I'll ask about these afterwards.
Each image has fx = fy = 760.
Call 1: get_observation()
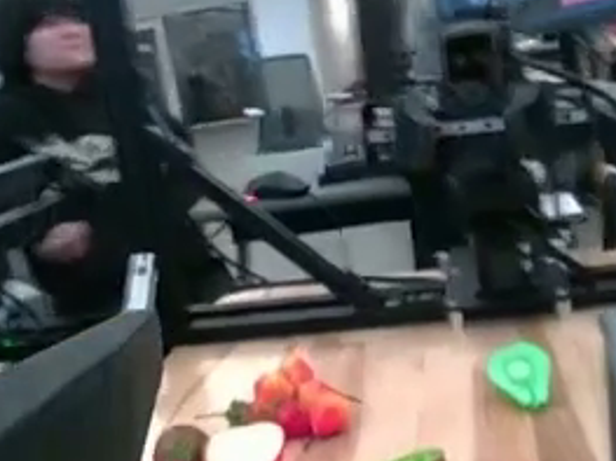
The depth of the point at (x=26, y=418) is 7.5 cm.
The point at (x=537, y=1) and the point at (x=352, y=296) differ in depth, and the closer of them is the point at (x=352, y=296).
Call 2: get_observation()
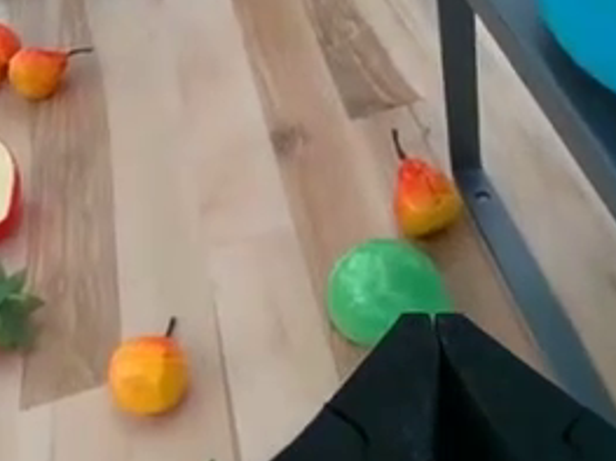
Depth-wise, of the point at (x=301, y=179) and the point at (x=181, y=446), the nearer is the point at (x=181, y=446).
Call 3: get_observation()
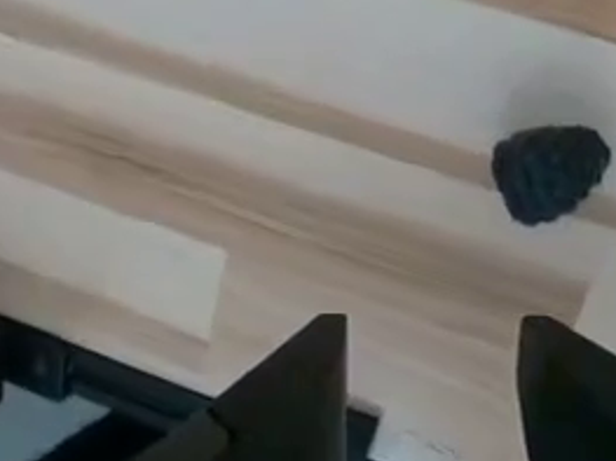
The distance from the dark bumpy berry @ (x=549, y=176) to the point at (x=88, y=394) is 17.6 cm.
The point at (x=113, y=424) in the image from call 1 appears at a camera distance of 9.4 cm.
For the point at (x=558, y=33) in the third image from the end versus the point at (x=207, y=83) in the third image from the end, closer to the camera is the point at (x=558, y=33) in the third image from the end.
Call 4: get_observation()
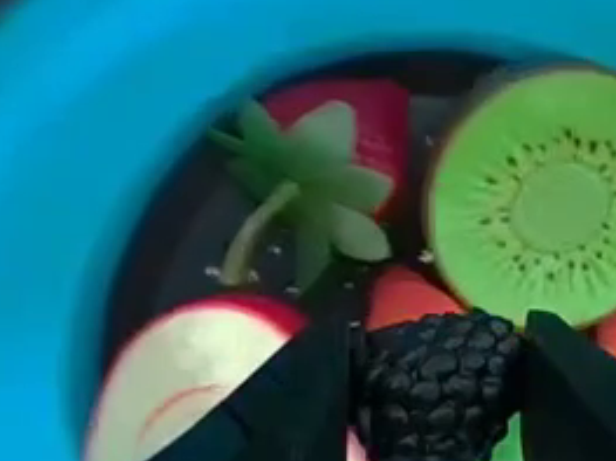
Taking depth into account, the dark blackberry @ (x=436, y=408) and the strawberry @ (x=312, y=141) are 5.8 cm apart.
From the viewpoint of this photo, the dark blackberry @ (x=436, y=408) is 9.7 cm away.
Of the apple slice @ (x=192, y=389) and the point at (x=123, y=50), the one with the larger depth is the apple slice @ (x=192, y=389).
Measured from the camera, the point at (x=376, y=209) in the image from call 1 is 121.1 cm away.
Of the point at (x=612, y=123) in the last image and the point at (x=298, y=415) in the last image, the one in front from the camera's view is the point at (x=298, y=415) in the last image.
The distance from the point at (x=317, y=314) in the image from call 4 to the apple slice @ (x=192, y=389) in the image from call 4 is 2.7 cm.
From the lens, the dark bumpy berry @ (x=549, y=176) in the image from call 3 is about 16.9 cm away.
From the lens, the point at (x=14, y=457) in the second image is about 31.9 cm away.
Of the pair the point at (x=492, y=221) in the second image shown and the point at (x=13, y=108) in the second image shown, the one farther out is the point at (x=13, y=108) in the second image shown.
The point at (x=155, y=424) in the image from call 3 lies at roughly 26.2 cm from the camera.
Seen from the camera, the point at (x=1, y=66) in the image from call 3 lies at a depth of 23.3 cm.
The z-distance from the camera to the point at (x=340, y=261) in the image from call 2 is 32.6 cm.
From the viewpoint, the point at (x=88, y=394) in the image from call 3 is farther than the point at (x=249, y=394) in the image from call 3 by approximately 18.9 cm.
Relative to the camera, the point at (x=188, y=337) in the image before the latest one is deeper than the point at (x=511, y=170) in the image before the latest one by 7.6 cm.
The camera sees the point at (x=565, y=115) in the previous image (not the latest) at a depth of 18.2 cm.
